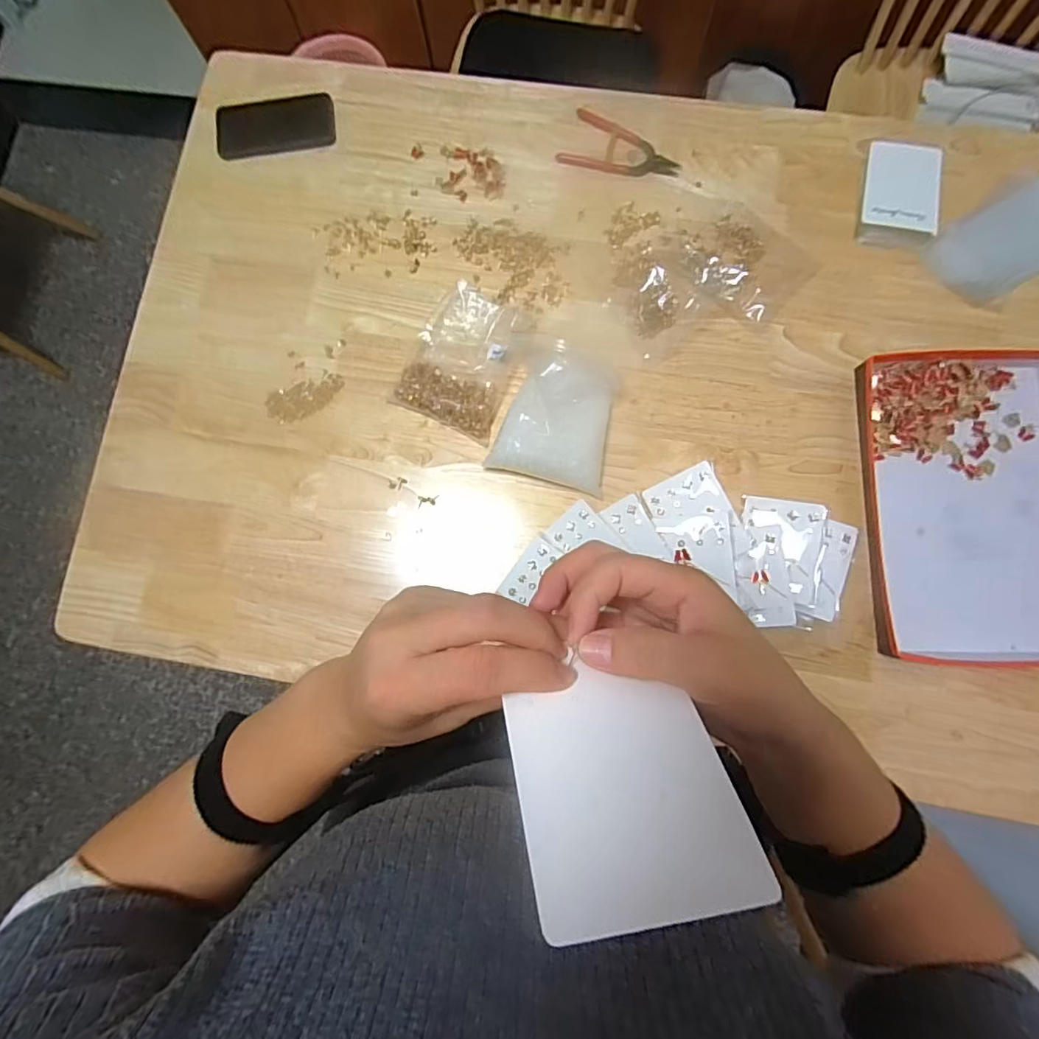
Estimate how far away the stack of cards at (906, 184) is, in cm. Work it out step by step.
Edges: (890, 141), (890, 239)
True size parallel to the image plane ≈ 11.6 cm
Apparent size = 239 − 141 = 98 px
Focal length ≈ 530 px
Distance from the camera = focal length × true size / apparent size = 530 × 11.6 / 98 = 62.7 cm
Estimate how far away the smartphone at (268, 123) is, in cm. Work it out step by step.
Edges: (215, 135), (335, 118)
True size parallel to the image plane ≈ 16.1 cm
Apparent size = √((335 − 215)² + (135 − 118)²) = 121 px
Distance from the camera = focal length × true size / apparent size = 530 × 16.1 / 121 = 70.5 cm
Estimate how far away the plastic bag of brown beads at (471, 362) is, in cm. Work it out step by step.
Edges: (494, 300), (436, 421)
True size parallel to the image plane ≈ 15.9 cm
Apparent size = √((494 − 436)² + (421 − 300)²) = 134 px
Distance from the camera = focal length × true size / apparent size = 530 × 15.9 / 134 = 62.9 cm
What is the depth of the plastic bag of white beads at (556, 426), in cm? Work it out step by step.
Edges: (574, 357), (543, 481)
True size parallel to the image plane ≈ 14.5 cm
Apparent size = √((574 − 543)² + (481 − 357)²) = 128 px
Distance from the camera = focal length × true size / apparent size = 530 × 14.5 / 128 = 60.0 cm
